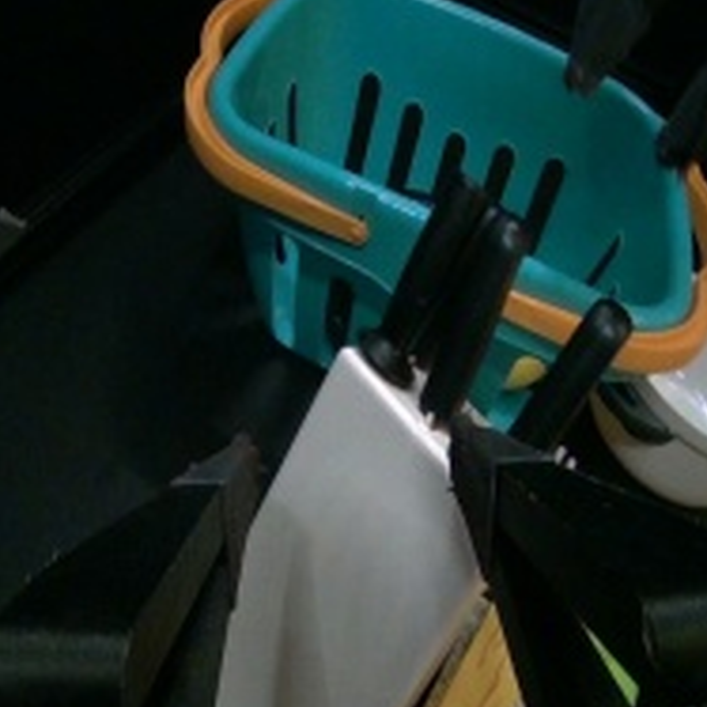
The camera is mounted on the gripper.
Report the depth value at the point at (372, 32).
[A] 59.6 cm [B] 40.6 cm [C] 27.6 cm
[B] 40.6 cm
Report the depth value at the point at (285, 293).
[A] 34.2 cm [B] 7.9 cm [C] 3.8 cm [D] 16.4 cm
[A] 34.2 cm
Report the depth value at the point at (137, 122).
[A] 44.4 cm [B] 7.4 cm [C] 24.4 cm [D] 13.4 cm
[A] 44.4 cm
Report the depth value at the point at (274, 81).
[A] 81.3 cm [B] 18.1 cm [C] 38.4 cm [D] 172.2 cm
[C] 38.4 cm
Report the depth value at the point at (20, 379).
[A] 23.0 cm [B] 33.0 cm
[B] 33.0 cm
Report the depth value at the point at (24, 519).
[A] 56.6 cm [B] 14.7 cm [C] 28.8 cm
[C] 28.8 cm
